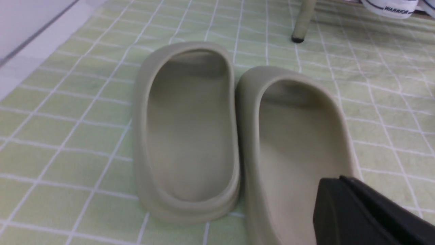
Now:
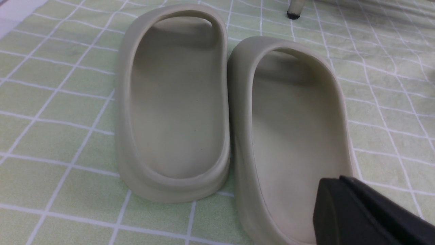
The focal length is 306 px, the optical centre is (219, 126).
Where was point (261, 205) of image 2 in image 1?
[270, 225]
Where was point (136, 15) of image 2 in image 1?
[150, 49]
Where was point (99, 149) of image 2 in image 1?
[119, 175]
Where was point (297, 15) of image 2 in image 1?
[301, 39]
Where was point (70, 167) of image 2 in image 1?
[93, 192]
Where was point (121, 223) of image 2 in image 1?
[141, 242]
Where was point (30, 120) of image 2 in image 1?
[56, 149]
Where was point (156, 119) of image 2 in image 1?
[171, 145]
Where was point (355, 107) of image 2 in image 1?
[360, 126]
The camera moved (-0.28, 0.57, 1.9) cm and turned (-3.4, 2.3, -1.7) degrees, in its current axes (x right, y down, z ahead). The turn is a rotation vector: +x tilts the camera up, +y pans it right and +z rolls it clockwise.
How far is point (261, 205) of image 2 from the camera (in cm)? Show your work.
Match in image 1: (270, 225)
Lens distortion: small
With the camera's turn undone = (270, 225) rotated by (3.4, -2.3, 1.7) degrees = (254, 206)
Disparity in x = 254 - 261 = -7 px, too small to triangulate
Estimated depth ≈ 20.5 cm
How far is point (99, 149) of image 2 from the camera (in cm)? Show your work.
Match in image 1: (119, 175)
Lens distortion: small
With the camera's turn undone = (119, 175) rotated by (3.4, -2.3, 1.7) degrees = (105, 154)
Disparity in x = 105 - 99 = 6 px, too small to triangulate
Estimated depth ≈ 24.7 cm
